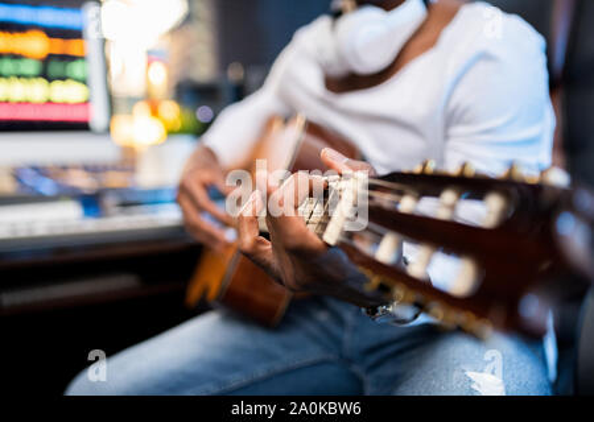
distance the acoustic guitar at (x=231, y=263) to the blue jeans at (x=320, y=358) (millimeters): 202
